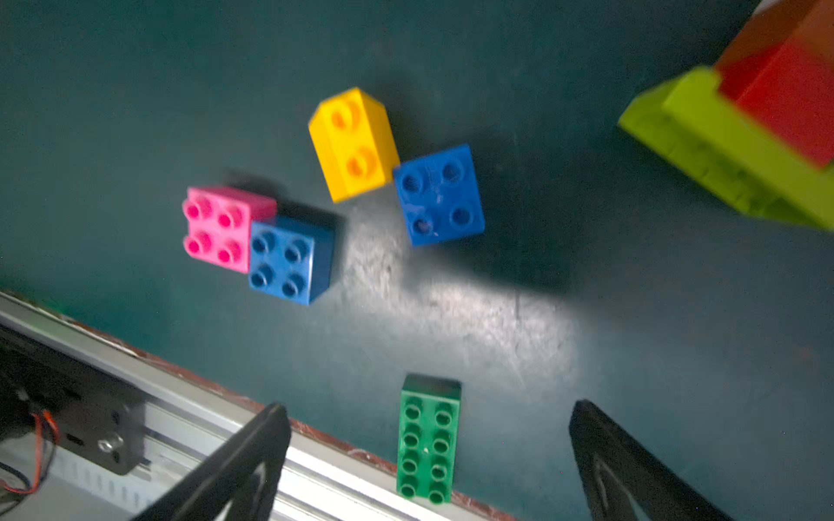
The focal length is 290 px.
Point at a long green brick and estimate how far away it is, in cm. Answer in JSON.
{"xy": [428, 437], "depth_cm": 15.9}
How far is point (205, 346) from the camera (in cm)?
18.2
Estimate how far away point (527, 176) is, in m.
0.13
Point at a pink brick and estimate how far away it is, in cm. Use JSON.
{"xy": [216, 228], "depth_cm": 13.8}
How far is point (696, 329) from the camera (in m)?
0.13
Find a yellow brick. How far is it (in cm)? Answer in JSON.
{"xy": [352, 143], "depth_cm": 11.0}
